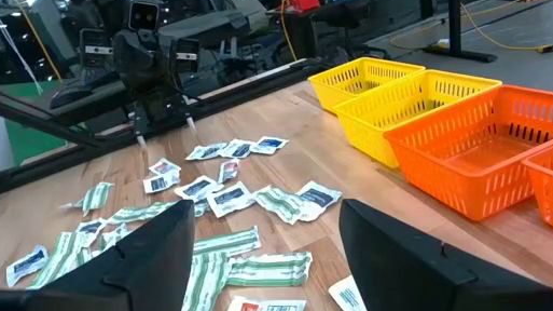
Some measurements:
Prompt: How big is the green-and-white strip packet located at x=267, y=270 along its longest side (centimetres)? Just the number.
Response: 7.2

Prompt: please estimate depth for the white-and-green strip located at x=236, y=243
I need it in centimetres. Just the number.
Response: 36.0

